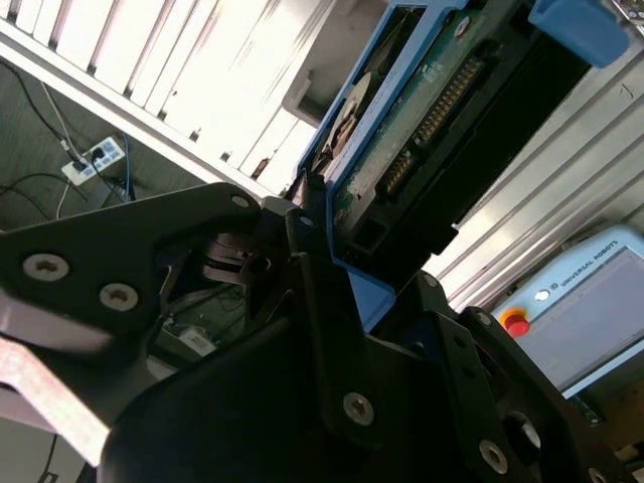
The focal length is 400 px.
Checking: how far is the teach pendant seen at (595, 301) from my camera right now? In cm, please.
51.9 cm, roughly.
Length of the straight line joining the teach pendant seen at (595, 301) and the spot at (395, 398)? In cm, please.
Close to 56.3 cm.
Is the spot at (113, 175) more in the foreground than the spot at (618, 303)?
nope
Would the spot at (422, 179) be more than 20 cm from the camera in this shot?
nope
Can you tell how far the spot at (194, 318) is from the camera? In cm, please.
The depth is 168.6 cm.
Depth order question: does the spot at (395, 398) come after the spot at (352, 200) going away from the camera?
nope
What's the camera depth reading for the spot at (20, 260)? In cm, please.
Close to 6.5 cm.
